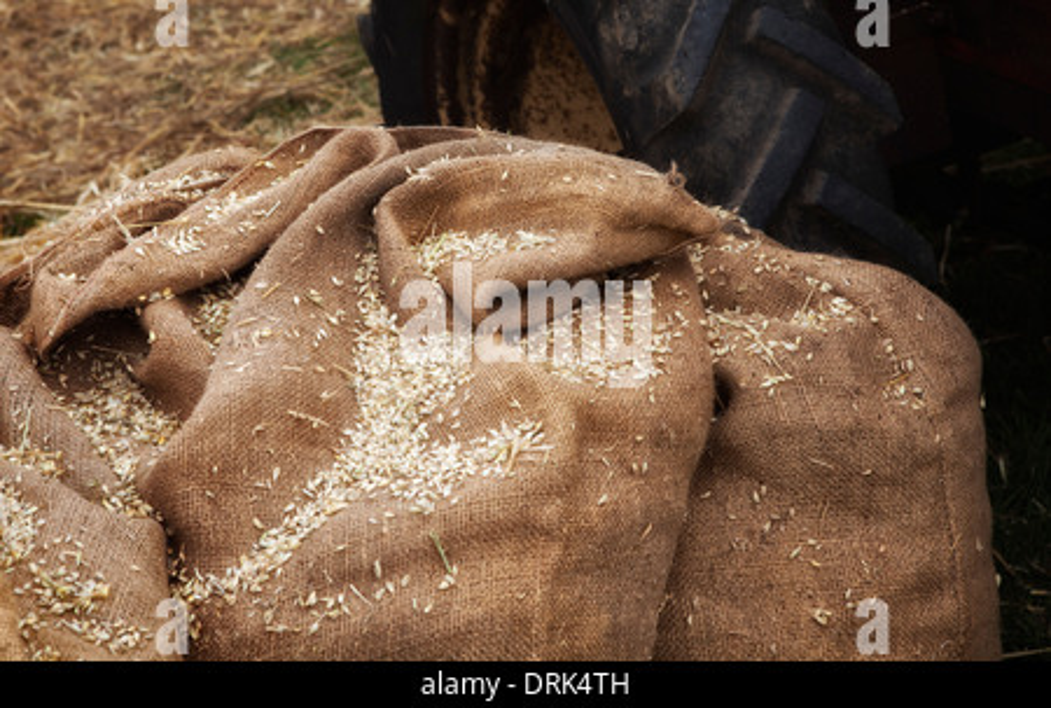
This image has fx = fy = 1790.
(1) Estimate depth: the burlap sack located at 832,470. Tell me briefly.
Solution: 1.99 m.
